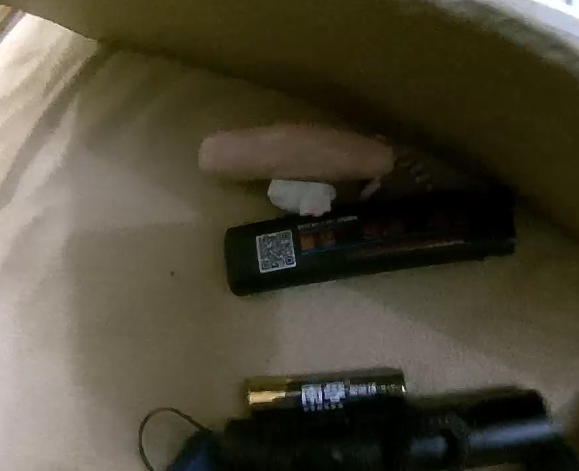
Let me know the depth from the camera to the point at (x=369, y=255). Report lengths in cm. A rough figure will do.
10
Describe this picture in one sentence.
A dim, blurry view shows a black stick-like object with a square printed code, a small black and gold battery, and a few other small items on a beige surface.
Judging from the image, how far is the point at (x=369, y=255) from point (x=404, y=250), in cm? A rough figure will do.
1
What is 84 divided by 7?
84 divided by 7 is 12.
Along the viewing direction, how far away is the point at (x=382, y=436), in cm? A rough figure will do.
8
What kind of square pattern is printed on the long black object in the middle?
A QR code
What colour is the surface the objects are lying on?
Beige or tan
